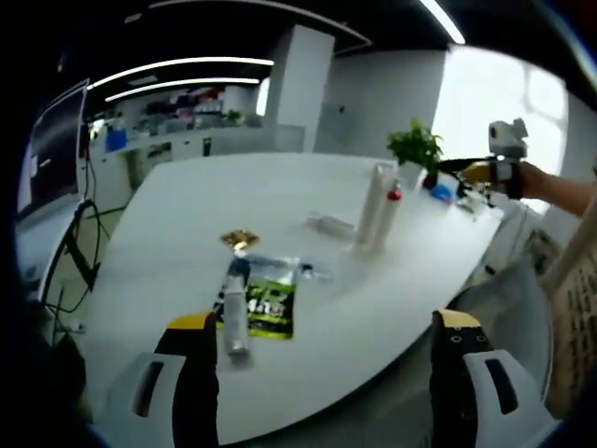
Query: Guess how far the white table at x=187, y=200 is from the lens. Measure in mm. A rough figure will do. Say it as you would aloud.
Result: four hundred eighty-four millimetres
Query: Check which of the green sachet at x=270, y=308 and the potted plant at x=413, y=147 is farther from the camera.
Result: the potted plant
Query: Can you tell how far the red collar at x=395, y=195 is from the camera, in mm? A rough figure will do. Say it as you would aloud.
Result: three hundred sixty-two millimetres
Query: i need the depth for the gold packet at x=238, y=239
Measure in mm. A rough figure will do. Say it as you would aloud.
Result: three hundred seventy-eight millimetres
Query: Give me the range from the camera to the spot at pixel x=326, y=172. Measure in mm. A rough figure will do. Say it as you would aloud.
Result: nine hundred four millimetres
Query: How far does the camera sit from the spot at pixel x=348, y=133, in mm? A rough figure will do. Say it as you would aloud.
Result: three thousand twenty-five millimetres
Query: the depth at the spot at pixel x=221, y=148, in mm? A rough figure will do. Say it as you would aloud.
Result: one thousand one hundred thirty-one millimetres
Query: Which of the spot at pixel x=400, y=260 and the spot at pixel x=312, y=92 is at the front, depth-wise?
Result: the spot at pixel x=400, y=260
